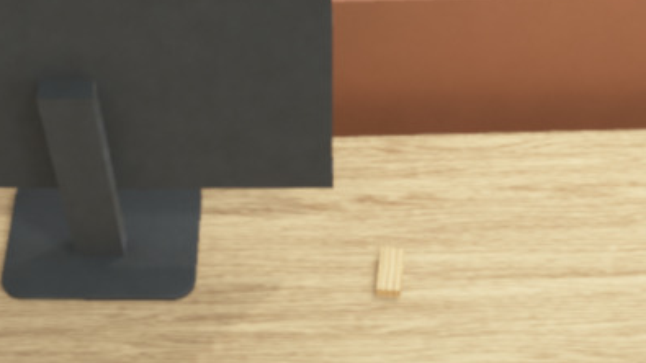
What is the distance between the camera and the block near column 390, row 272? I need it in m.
1.62 meters
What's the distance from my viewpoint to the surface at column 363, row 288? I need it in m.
1.62 meters
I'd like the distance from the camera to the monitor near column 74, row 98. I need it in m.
1.43 meters
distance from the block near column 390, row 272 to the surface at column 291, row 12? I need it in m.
0.38 meters
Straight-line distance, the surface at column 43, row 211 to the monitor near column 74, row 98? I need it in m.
0.29 meters
